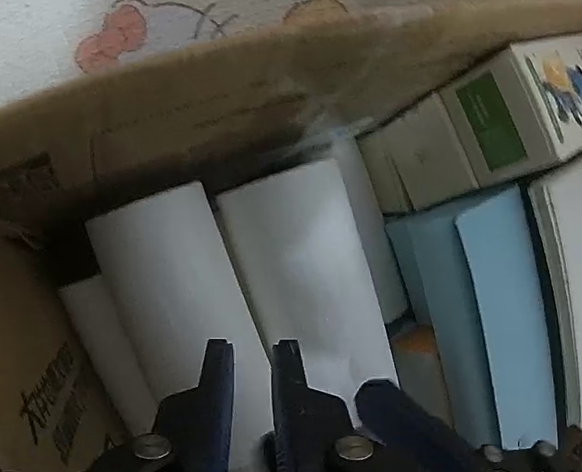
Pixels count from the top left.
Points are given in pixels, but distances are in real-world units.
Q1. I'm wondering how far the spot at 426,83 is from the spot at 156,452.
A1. approximately 171 mm

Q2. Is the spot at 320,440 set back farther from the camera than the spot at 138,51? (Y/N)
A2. N

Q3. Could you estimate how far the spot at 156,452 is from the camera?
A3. approximately 77 mm

